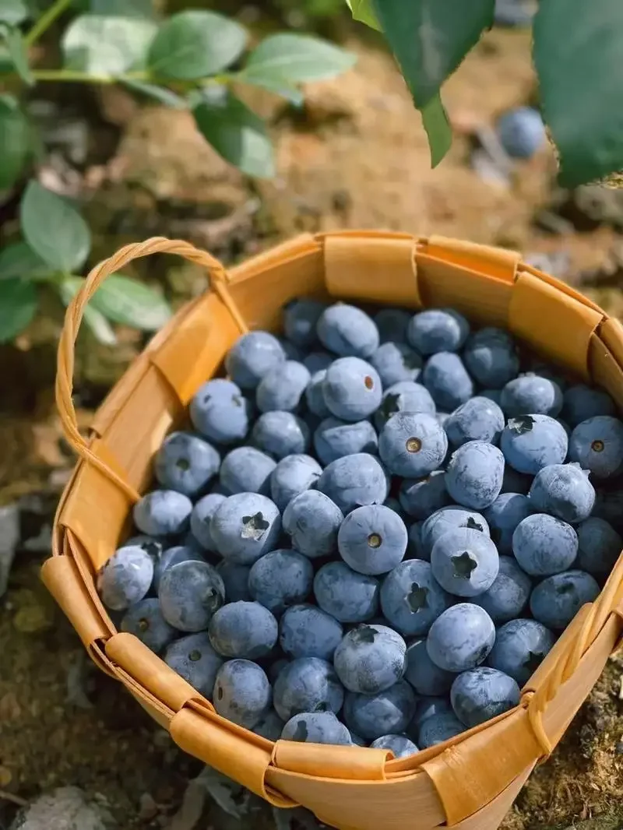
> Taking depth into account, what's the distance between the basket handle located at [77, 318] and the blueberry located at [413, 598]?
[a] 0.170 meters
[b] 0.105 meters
[b] 0.105 meters
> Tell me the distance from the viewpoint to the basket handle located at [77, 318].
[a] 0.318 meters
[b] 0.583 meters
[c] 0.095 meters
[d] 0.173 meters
[a] 0.318 meters
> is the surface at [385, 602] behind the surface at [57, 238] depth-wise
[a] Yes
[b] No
[b] No
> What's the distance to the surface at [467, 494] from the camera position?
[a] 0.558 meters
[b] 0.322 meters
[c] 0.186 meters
[b] 0.322 meters
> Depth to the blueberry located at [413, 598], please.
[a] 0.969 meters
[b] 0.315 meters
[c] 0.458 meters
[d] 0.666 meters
[b] 0.315 meters
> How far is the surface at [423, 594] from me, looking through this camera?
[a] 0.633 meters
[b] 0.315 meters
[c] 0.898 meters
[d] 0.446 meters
[b] 0.315 meters
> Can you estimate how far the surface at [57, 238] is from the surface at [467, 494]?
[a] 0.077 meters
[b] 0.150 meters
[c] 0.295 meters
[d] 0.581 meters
[b] 0.150 meters
